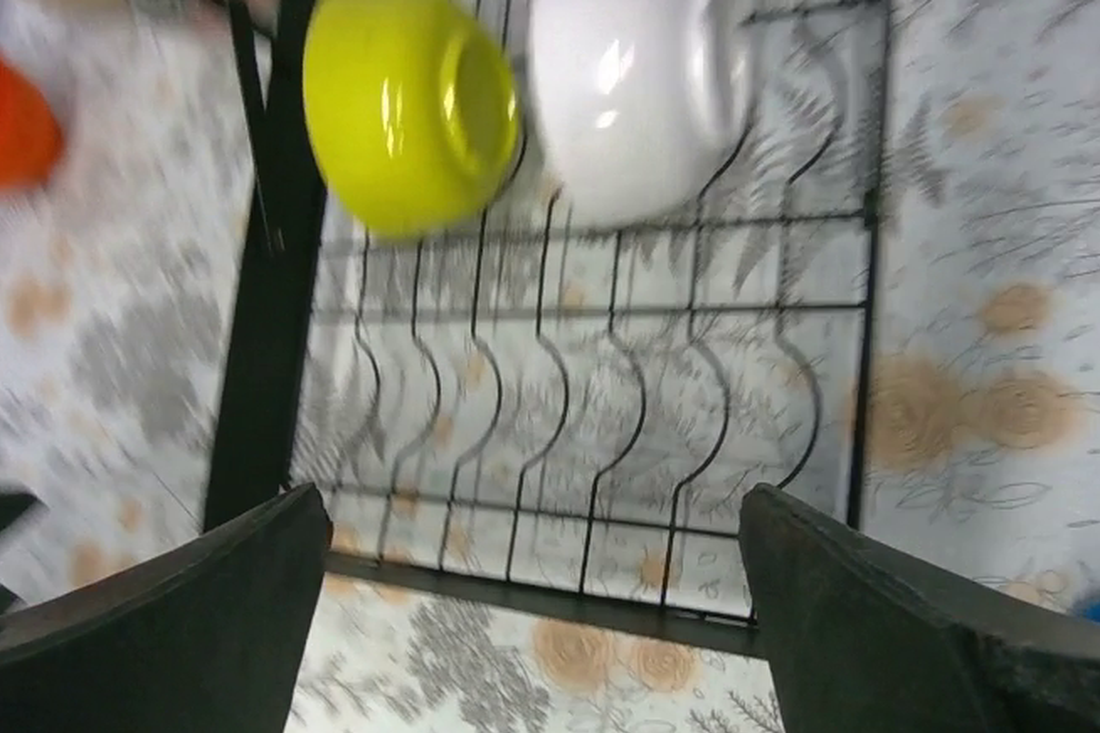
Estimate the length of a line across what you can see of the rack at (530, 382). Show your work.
Physical size ≈ 29.1 cm
Edges: (237, 299), (872, 329)
Size in pixels = √((872 - 237)² + (329 - 299)²) = 636 px
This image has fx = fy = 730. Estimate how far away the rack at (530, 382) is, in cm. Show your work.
Distance = focal length × physical size / size in pixels = 730 × 29.1 / 636 = 33.4 cm
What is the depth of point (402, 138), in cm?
28.5
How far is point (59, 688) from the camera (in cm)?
6.7
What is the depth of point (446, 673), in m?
0.361
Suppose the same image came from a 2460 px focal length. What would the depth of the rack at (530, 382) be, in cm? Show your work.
Distance = focal length × physical size / size in pixels = 2460 × 29.1 / 636 = 112.6 cm
